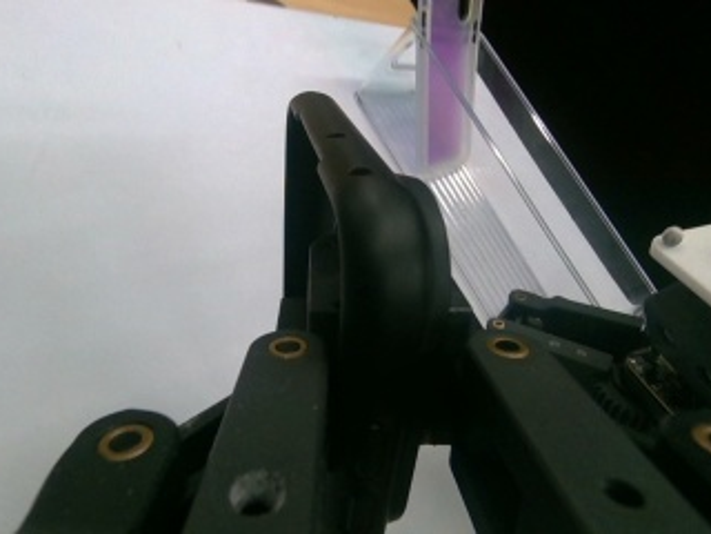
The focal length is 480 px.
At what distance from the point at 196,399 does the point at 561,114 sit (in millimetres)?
1082

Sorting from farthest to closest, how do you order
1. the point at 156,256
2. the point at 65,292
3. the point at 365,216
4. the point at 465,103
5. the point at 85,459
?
1. the point at 465,103
2. the point at 156,256
3. the point at 65,292
4. the point at 365,216
5. the point at 85,459

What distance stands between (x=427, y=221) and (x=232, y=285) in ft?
0.588

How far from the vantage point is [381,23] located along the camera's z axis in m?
0.469

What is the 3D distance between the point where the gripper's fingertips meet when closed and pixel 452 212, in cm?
29.1

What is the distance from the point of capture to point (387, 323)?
75 millimetres

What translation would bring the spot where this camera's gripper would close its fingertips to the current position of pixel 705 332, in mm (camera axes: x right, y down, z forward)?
(115, 20, 56)

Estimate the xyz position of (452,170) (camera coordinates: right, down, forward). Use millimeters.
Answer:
(81, -82, 417)

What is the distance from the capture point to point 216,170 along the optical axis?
0.883ft

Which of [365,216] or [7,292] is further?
[7,292]

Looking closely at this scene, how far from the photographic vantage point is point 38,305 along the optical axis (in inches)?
7.18

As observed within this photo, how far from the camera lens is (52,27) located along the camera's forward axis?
0.803 ft

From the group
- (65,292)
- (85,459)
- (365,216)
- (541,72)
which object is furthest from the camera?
(541,72)

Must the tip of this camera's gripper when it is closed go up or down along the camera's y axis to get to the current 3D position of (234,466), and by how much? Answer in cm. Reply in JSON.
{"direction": "down", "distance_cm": 2.0}

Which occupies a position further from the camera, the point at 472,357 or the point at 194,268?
the point at 194,268

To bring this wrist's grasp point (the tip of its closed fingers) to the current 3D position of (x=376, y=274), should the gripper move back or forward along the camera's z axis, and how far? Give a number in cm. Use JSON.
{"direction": "back", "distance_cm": 3.9}

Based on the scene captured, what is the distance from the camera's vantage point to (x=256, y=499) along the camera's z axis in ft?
0.165

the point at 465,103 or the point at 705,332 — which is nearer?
the point at 705,332

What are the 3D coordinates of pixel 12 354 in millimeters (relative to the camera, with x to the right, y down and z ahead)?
(-128, 33, 170)

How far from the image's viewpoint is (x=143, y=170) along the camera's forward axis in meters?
0.240

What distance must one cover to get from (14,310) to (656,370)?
244 mm

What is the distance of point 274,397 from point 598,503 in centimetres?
3.9

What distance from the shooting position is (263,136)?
0.304m

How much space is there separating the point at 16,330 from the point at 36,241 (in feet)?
0.131

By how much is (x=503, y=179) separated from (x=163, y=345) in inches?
14.17

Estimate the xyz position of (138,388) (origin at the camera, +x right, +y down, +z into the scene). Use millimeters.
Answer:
(-90, 50, 192)

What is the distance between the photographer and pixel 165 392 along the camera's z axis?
198 millimetres
